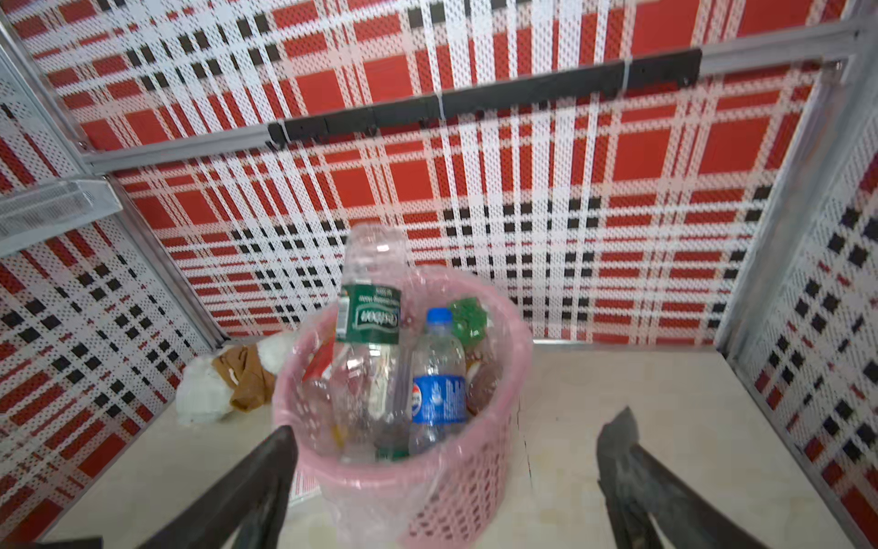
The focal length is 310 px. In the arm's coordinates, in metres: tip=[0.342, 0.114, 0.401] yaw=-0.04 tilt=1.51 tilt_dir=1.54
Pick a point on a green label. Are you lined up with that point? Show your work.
Green label: at (367, 323)
Spot straight below the gripper: below the picture
Gap right in the picture ≈ -0.087 m
Gap up in the picture ≈ 0.176 m
Picture right, in the arm's axes = (cos(yaw), sin(yaw)) = (cos(-0.04), sin(-0.04)) = (0.999, -0.040)
Picture up, in the arm's axes = (-sin(yaw), cos(yaw)) = (0.040, 0.999)
Move = gap right × picture right + gap up × picture up = -0.087 × (0.999, -0.040) + 0.176 × (0.040, 0.999) = (-0.080, 0.179) m
Target = tip + move = (0.342, 0.114) + (-0.080, 0.179) = (0.262, 0.293) m
Length of the move = √((-0.080)² + 0.179²) = 0.196 m
Lined up (within 0.02 m)? 0.196 ≥ 0.02, so no
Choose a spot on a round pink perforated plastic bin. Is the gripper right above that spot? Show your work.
Round pink perforated plastic bin: at (422, 488)
Spot straight below the gripper: below the picture
Gap right in the picture ≈ -0.037 m
Gap up in the picture ≈ 0.062 m
Picture right, in the arm's axes = (cos(yaw), sin(yaw)) = (cos(-0.04), sin(-0.04)) = (0.999, -0.040)
Picture up, in the arm's axes = (-sin(yaw), cos(yaw)) = (0.040, 0.999)
Move = gap right × picture right + gap up × picture up = -0.037 × (0.999, -0.040) + 0.062 × (0.040, 0.999) = (-0.034, 0.063) m
Target = tip + move = (0.342, 0.114) + (-0.034, 0.063) = (0.308, 0.177) m
Length of the move = √((-0.034)² + 0.063²) = 0.072 m
Lined up (within 0.02 m)? 0.072 ≥ 0.02, so no
